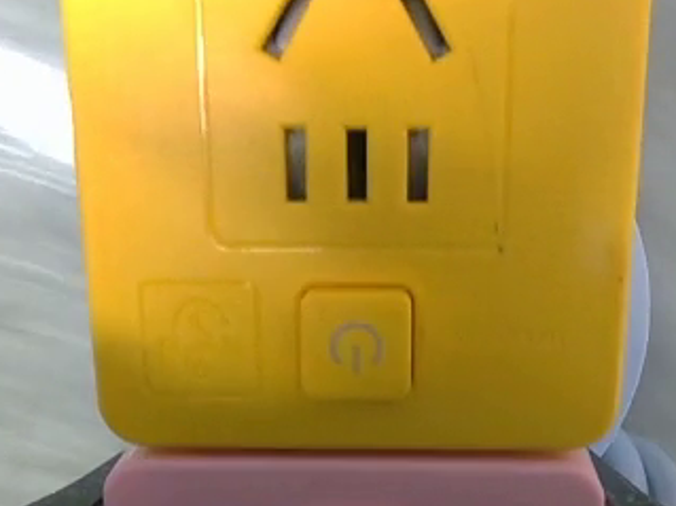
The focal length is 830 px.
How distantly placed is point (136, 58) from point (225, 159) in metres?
0.013

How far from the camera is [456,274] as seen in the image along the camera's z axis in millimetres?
86

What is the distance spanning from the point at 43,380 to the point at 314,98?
0.445ft

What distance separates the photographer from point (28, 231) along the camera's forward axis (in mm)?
182

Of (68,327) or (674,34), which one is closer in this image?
(674,34)

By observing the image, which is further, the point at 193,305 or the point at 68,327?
the point at 68,327

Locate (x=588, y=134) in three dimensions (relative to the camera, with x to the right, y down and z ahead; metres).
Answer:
(0.025, -0.012, 0.083)

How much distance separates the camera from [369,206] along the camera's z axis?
8.5 cm

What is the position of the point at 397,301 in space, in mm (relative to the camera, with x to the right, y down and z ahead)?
(6, 5, 86)

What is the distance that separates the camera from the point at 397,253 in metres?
0.086

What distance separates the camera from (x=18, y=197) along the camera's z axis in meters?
0.179

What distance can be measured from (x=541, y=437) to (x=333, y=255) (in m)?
0.030

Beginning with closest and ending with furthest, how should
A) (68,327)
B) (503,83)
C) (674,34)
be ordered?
1. (503,83)
2. (674,34)
3. (68,327)

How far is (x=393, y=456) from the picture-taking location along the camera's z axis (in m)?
0.091

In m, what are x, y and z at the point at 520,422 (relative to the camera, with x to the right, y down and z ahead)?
(0.020, 0.018, 0.088)

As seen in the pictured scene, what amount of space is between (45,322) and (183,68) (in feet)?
0.395

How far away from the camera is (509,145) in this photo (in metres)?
0.083

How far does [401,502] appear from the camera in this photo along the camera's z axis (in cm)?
9.0

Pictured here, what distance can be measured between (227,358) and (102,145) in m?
0.025

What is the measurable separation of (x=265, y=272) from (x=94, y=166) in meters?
0.020

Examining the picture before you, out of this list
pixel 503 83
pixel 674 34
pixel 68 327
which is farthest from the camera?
pixel 68 327

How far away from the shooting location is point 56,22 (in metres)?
0.167

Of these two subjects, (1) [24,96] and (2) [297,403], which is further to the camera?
(1) [24,96]
